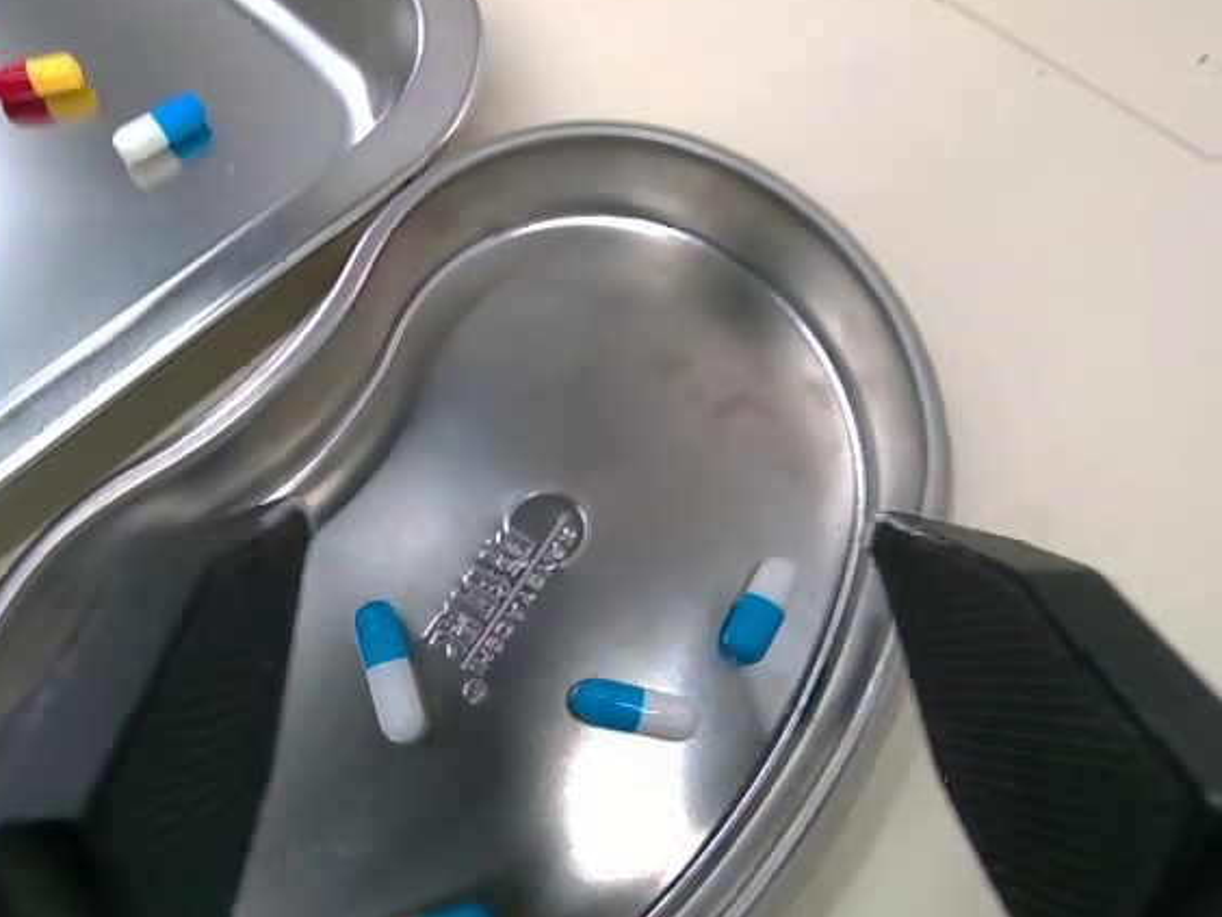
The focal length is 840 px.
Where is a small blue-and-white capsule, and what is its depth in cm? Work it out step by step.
Position in the image: (382, 638)
Opposite edges: (372, 602), (407, 741)
Span in pixels = √((407 − 372)² + (741 − 602)²) = 143 px
Actual span ≈ 2.3 cm
Distance = focal length × actual span / span in pixels = 840 × 2.3 / 143 = 13.5 cm
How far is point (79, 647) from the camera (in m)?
0.063
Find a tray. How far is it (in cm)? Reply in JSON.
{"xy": [599, 319], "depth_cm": 16.9}
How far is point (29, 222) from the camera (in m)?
0.177
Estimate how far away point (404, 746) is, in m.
0.138
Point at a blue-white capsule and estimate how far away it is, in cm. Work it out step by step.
Position in the image: (603, 703)
Opposite edges: (568, 696), (695, 721)
Span in pixels = √((695 − 568)² + (721 − 696)²) = 129 px
Actual span ≈ 2.2 cm
Distance = focal length × actual span / span in pixels = 840 × 2.2 / 129 = 14.3 cm
